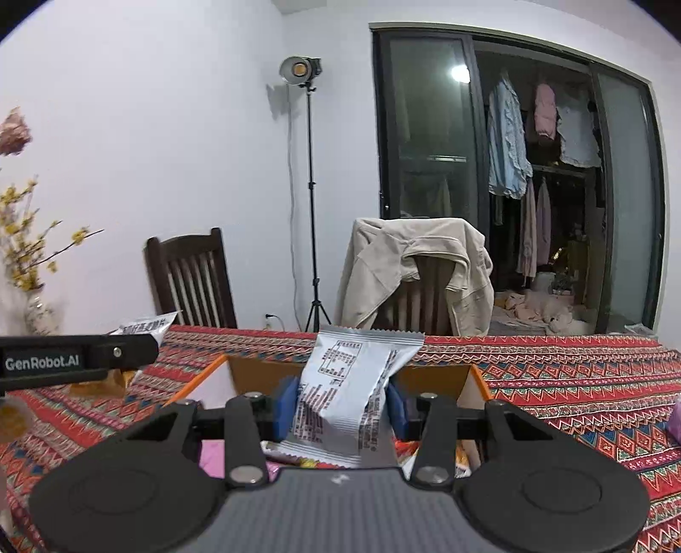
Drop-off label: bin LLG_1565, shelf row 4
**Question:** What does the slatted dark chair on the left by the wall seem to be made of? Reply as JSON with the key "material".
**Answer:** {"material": "wood"}

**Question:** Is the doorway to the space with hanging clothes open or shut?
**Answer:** The doorway is open, so the clothes inside can be seen.

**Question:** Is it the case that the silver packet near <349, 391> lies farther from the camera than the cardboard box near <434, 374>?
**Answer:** nope

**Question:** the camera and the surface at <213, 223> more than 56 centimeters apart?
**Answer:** yep

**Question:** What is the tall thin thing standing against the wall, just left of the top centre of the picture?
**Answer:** It is a lamp on a black tripod stand.

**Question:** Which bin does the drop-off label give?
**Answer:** The label gives bin LLG_1565.

